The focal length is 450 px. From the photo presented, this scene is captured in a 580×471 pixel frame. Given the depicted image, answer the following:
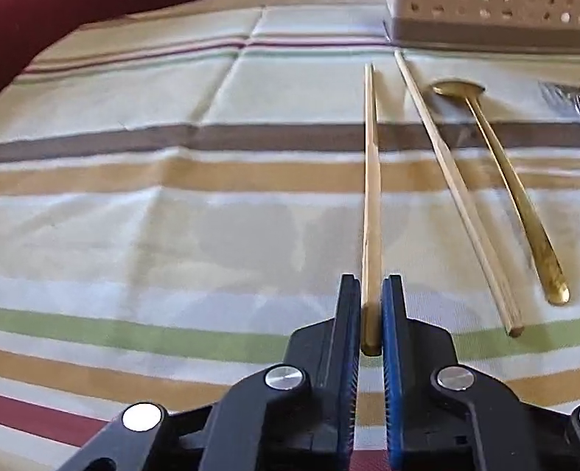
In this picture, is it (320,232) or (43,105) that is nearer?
(320,232)

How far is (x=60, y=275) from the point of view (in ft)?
0.623

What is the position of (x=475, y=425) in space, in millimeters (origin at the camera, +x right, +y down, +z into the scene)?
(28, 31, 63)

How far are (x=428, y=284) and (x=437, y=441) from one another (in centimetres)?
10.8

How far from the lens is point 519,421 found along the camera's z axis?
0.061 metres

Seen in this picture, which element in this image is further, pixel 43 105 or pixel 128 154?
pixel 43 105

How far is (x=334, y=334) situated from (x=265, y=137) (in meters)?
0.174

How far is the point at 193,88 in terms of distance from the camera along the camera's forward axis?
0.994ft

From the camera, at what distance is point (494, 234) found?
0.595ft

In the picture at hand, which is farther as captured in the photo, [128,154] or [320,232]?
[128,154]

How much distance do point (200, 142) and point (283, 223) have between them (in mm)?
85

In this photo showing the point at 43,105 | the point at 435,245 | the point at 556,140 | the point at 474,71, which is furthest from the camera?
the point at 43,105

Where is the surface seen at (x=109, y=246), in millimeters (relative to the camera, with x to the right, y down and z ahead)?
(-84, 7, 200)

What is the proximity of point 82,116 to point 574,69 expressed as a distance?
14.77 inches

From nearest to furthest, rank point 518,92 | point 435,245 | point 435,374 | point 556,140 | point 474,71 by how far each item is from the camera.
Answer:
point 435,374 < point 435,245 < point 556,140 < point 518,92 < point 474,71

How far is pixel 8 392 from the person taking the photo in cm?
14.8

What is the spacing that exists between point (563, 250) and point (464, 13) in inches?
8.74

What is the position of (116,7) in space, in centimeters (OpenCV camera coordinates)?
(-32.9, -38.9, 69.9)

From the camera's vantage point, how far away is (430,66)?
30.0cm

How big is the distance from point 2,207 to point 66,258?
7.7 cm

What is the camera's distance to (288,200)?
0.211 m

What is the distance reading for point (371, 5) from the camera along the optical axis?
0.410m

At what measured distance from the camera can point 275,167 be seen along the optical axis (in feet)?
0.752
